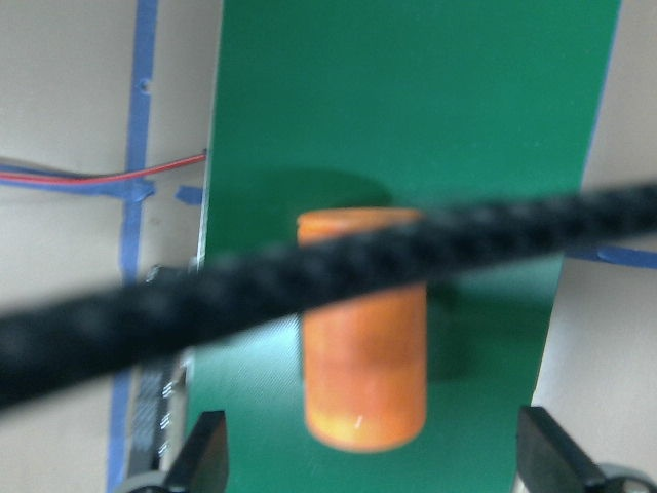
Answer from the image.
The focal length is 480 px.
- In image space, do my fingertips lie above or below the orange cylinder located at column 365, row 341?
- below
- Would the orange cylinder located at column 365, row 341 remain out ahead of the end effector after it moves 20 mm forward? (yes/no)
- no
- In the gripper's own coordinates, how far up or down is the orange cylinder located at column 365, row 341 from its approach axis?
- 24 mm up
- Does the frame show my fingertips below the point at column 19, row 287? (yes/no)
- yes
